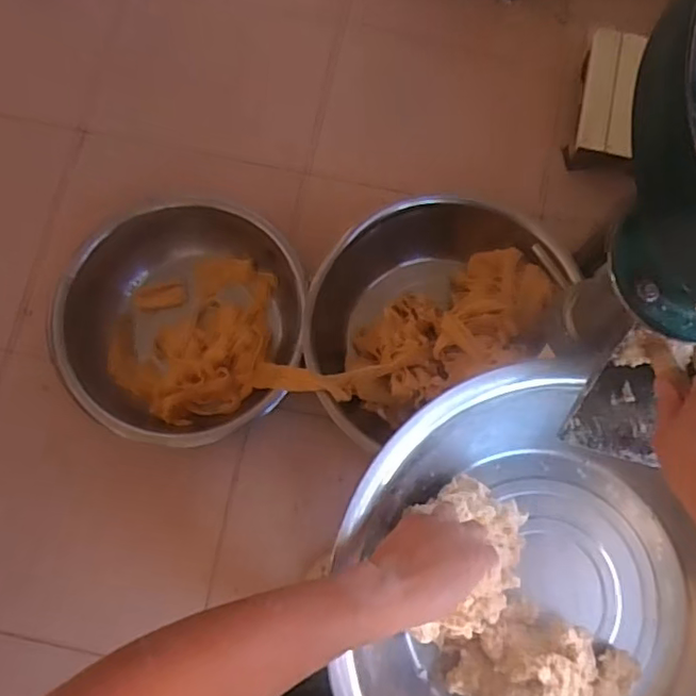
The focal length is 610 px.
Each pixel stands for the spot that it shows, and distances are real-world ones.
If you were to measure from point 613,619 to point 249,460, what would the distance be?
0.917m

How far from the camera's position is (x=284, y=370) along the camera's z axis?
129.4cm

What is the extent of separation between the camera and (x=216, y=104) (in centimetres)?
163.2

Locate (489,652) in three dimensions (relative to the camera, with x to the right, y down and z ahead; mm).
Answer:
(142, 306, 616)

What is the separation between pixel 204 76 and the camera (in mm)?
1663

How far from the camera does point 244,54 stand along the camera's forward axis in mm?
1662

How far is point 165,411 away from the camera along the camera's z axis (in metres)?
1.367

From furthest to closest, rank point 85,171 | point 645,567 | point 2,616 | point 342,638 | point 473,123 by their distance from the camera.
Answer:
1. point 473,123
2. point 85,171
3. point 2,616
4. point 645,567
5. point 342,638

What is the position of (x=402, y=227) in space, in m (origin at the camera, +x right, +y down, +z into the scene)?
(0.136, -0.301, 1.529)

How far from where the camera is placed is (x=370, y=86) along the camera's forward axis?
169.5cm

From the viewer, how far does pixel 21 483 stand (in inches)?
56.14

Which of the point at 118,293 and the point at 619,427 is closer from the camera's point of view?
the point at 619,427

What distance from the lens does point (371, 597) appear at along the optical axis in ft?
1.532

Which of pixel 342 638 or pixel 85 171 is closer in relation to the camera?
pixel 342 638

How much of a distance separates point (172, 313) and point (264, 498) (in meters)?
0.501

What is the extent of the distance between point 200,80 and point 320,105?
1.151 feet

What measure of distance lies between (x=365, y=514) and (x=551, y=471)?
25.8 centimetres

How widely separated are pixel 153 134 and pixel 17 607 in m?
1.195

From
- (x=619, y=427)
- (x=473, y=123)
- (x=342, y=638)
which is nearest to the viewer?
(x=342, y=638)

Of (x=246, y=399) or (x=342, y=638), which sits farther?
(x=246, y=399)

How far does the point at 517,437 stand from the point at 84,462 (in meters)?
1.169

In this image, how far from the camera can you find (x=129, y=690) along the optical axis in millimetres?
337

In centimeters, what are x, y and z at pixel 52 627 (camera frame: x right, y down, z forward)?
(-68.1, 64.5, 141.7)
